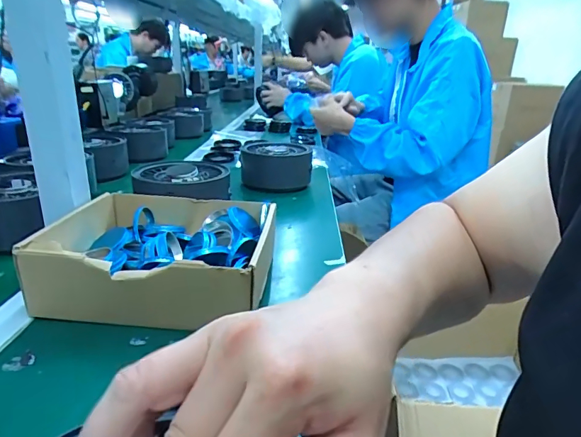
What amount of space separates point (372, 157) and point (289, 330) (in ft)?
3.305

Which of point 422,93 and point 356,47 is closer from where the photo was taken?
point 422,93

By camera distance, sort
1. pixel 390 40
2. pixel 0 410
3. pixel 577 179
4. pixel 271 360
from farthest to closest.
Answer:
pixel 390 40
pixel 0 410
pixel 577 179
pixel 271 360

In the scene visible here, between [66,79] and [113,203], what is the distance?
0.147m

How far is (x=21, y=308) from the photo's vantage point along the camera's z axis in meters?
0.387

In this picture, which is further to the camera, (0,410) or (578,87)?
(0,410)

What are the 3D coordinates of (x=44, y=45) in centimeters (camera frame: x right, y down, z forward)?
(-23.5, -16.5, 40.2)

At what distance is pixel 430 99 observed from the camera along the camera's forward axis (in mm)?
1074

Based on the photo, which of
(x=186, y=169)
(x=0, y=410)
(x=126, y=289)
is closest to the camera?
(x=0, y=410)

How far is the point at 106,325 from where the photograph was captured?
379mm

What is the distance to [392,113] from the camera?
1376 millimetres

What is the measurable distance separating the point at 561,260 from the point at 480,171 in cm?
111.6

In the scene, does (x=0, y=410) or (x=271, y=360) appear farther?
(x=0, y=410)

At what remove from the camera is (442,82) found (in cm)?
105.8

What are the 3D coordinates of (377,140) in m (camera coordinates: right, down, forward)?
(0.229, -0.204, 1.107)

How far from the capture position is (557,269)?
0.205 metres

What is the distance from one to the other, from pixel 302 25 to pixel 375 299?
2713mm

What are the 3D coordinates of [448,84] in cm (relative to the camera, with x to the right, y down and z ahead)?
(39.6, -33.7, 105.6)

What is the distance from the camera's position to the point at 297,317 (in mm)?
179

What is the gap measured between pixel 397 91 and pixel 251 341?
1316 mm

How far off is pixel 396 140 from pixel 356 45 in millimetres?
803

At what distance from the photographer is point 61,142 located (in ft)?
1.471

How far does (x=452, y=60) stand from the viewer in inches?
41.68
